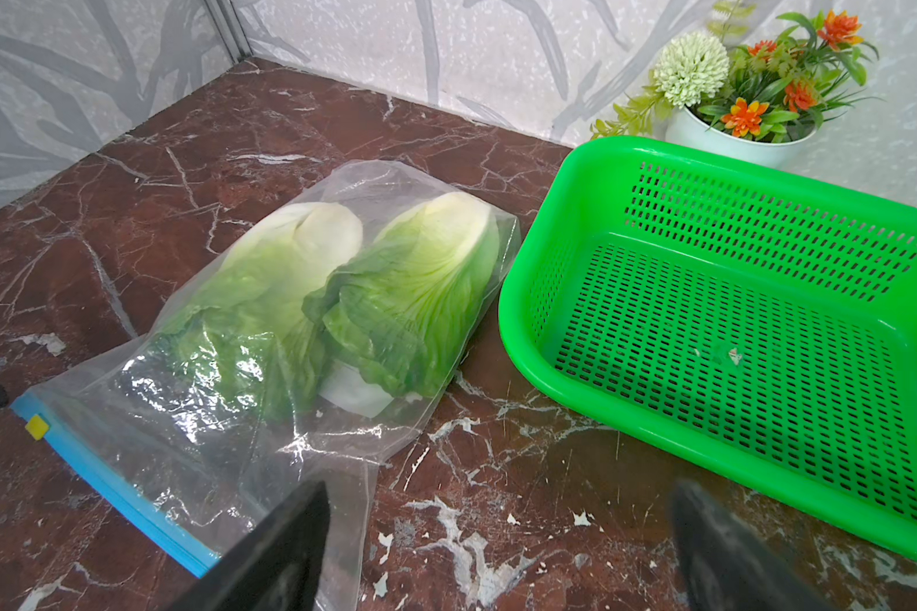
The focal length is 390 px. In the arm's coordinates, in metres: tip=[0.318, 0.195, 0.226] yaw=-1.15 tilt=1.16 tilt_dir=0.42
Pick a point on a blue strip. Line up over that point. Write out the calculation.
Blue strip: at (161, 530)
Spot straight below the gripper: (495, 578)
Error right in the image: about -0.195 m
Error up in the image: about 0.016 m
Image right, in the arm's axes = (cos(yaw), sin(yaw)) = (cos(-1.15), sin(-1.15)) = (0.408, -0.913)
Image up, in the arm's axes = (-sin(yaw), cos(yaw)) = (0.913, 0.408)
Move = error right * image right + error up * image up = -0.195 * (0.408, -0.913) + 0.016 * (0.913, 0.408) = (-0.065, 0.185) m
New position = tip + move = (0.318, 0.195) + (-0.065, 0.185) = (0.253, 0.380) m
Distance to move = sqrt((-0.065)^2 + 0.185^2) = 0.196 m
Lined up before the move (within 0.02 m)? 0.196 >= 0.02, so no
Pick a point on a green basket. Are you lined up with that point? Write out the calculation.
Green basket: at (791, 327)
Spot straight below the gripper: (495, 578)
Error right in the image: about 0.279 m
Error up in the image: about 0.181 m
Image right, in the arm's axes = (cos(yaw), sin(yaw)) = (cos(-1.15), sin(-1.15)) = (0.408, -0.913)
Image up, in the arm's axes = (-sin(yaw), cos(yaw)) = (0.913, 0.408)
Move = error right * image right + error up * image up = 0.279 * (0.408, -0.913) + 0.181 * (0.913, 0.408) = (0.279, -0.181) m
New position = tip + move = (0.318, 0.195) + (0.279, -0.181) = (0.597, 0.014) m
Distance to move = sqrt(0.279^2 + (-0.181)^2) = 0.333 m
Lined up (within 0.02 m)? 0.333 >= 0.02, so no
